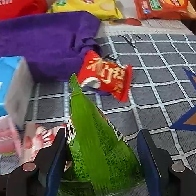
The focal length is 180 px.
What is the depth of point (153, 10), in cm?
43.4
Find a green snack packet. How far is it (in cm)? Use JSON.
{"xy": [94, 145], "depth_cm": 9.2}
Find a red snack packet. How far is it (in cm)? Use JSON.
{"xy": [106, 76], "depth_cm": 21.9}
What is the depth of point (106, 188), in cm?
9.3
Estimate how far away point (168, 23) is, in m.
0.441
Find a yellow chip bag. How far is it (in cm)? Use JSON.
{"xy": [88, 4], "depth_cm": 41.8}
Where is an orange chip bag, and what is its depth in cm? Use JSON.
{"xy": [164, 4], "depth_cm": 44.1}
